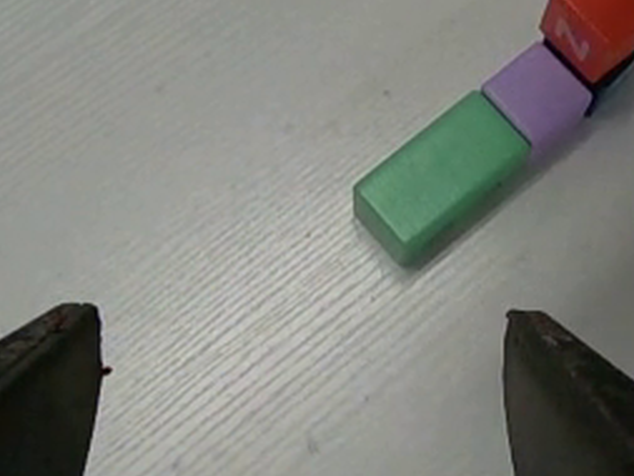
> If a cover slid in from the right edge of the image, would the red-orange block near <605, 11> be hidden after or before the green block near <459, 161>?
Before
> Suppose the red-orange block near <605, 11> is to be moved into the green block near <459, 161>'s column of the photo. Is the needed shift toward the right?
No
